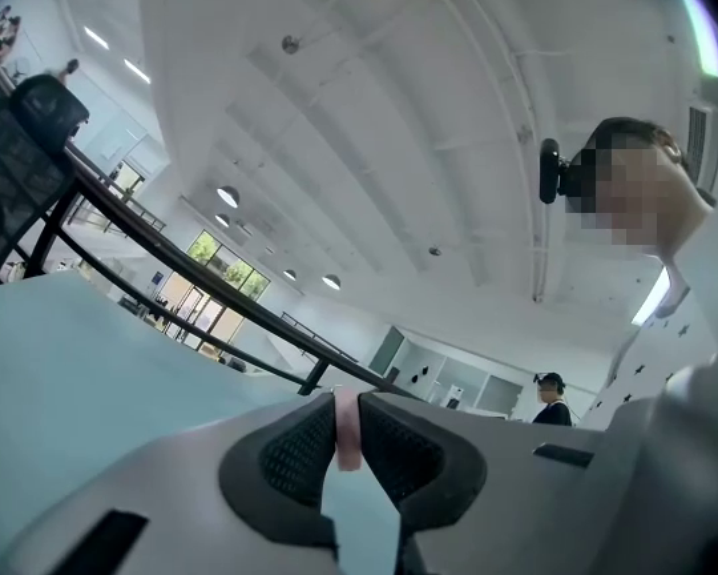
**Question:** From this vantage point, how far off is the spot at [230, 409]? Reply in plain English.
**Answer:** 0.45 meters from the camera.

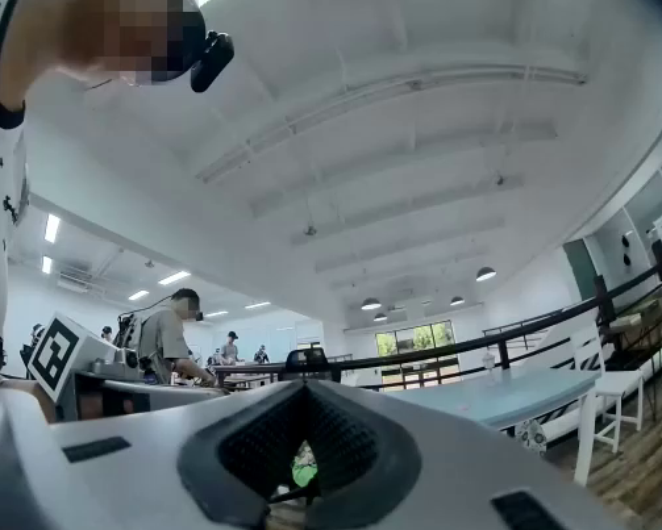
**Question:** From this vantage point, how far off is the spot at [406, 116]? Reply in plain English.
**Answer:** 2.23 meters from the camera.

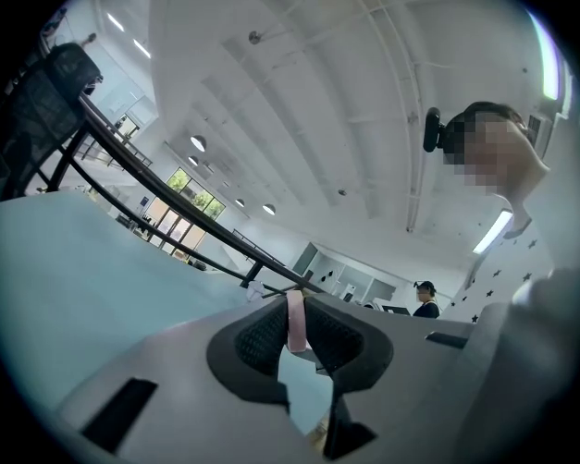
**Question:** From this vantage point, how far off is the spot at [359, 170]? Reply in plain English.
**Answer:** 2.76 meters from the camera.

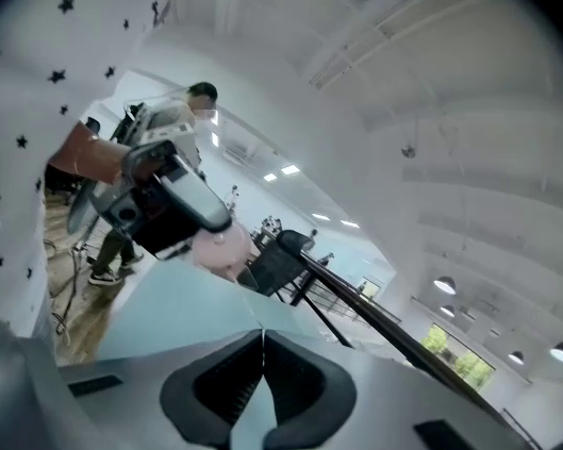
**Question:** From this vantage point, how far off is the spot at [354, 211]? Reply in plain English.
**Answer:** 3.15 meters from the camera.

